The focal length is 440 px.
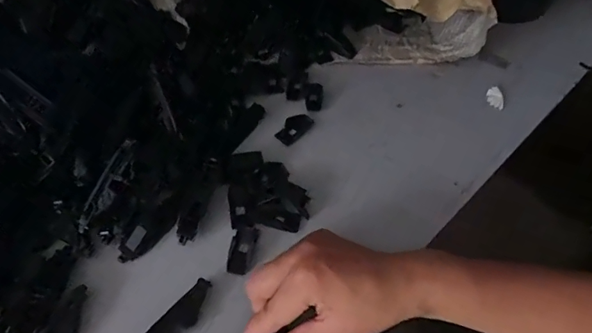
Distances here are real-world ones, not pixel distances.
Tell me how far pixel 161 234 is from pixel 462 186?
275 millimetres

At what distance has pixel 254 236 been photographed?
1.194 ft

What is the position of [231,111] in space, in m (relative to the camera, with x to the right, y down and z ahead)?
(-0.063, -0.054, 0.428)

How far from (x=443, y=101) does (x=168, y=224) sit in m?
0.311

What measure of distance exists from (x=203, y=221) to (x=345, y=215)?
12.2 cm

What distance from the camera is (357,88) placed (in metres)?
0.471

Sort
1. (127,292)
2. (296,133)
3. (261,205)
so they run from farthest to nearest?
1. (296,133)
2. (261,205)
3. (127,292)

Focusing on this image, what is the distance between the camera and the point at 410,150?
0.430 meters

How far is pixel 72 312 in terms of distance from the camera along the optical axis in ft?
1.054

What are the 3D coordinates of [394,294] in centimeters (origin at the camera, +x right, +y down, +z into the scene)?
(6.4, 8.3, 28.3)

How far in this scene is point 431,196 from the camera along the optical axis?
406 mm

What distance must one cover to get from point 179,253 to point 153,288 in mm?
33

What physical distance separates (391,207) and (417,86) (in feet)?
0.516

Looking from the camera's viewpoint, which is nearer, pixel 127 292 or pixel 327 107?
pixel 127 292

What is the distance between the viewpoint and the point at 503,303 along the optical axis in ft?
0.988

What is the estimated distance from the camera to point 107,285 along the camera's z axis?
338 mm

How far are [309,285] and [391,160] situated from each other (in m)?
0.186

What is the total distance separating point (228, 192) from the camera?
381 millimetres

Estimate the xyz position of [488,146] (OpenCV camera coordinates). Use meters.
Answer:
(0.194, -0.020, 0.441)

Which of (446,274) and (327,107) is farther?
(327,107)

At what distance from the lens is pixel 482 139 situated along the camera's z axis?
0.448 metres

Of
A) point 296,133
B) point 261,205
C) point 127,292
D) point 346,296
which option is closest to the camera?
point 346,296

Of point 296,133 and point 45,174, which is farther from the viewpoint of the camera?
point 296,133
